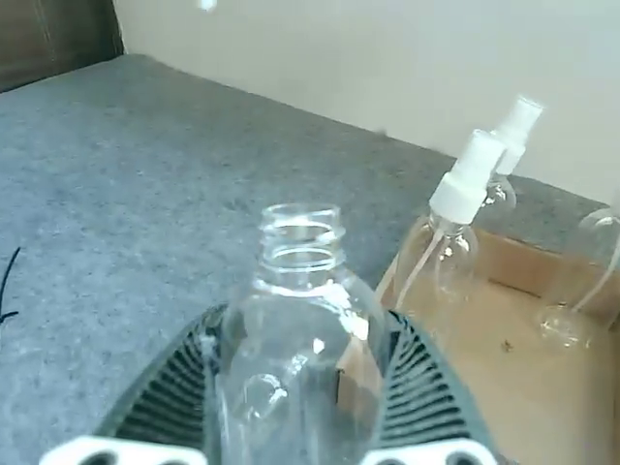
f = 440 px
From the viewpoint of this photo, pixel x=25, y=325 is 28.9 cm away.
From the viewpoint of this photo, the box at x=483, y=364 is 27.4 cm away.
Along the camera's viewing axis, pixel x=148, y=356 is 27.5 cm out.
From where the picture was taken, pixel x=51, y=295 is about 30.9 cm away.
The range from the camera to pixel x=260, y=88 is 57.2 cm.
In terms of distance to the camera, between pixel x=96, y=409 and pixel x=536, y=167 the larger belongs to pixel x=536, y=167.
